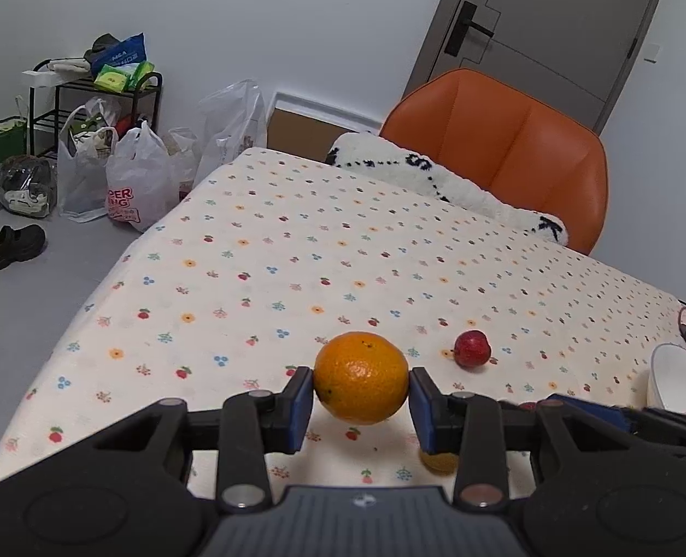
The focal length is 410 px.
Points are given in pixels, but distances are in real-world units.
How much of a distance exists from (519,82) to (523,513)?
174.2cm

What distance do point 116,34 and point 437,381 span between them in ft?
6.242

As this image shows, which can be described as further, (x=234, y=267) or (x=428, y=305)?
(x=428, y=305)

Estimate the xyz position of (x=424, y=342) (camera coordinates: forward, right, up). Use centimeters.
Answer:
(26.1, 5.3, -4.2)

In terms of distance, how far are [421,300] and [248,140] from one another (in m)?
1.305

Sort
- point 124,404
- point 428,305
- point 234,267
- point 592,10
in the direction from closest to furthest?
point 124,404
point 234,267
point 428,305
point 592,10

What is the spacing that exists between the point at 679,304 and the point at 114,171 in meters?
1.540

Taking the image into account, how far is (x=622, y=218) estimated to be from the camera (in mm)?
1267

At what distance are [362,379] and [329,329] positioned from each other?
4.07 inches

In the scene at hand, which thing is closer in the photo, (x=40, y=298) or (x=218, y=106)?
(x=40, y=298)

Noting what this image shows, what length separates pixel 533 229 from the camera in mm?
670

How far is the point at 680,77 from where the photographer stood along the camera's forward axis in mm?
977

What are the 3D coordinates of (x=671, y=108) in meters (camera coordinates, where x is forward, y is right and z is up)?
(1.033, 1.198, 0.634)

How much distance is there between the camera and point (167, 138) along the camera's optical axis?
4.767 feet

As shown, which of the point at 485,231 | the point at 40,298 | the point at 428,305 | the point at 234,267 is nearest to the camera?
the point at 234,267

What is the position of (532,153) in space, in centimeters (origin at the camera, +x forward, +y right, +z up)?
(73.4, 38.0, 25.5)

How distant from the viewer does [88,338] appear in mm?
181

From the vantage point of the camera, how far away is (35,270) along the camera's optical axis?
1.085m

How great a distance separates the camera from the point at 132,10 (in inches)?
50.51

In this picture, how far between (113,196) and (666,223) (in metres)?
1.880

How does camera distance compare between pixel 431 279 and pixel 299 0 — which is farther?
pixel 299 0

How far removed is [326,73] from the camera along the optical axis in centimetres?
147.4

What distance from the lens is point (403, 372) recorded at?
0.148 meters
